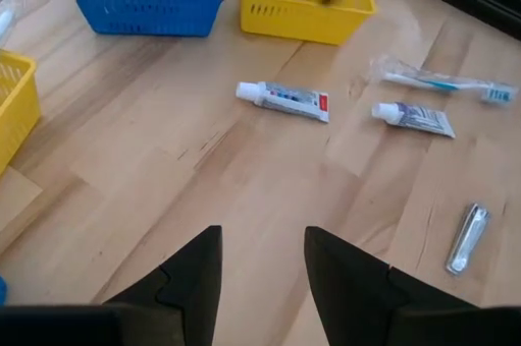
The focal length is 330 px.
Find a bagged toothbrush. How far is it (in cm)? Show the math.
Pixel: (389, 70)
Edges: (371, 66), (516, 95)
Size in pixels = sqrt((516 - 371)**2 + (95 - 66)**2) = 148 px
Actual size ~ 17.5 cm
Distance = focal length * actual size / size in pixels = 330 * 17.5 / 148 = 39.0 cm
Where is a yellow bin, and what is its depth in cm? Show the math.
Pixel: (301, 19)
Edges: (242, 22), (362, 22)
Size in pixels = 362 - 242 = 120 px
Actual size ~ 13.5 cm
Distance = focal length * actual size / size in pixels = 330 * 13.5 / 120 = 37.1 cm
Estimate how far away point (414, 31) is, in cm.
44.1
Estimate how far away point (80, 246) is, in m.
0.261
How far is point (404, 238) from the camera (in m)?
0.307
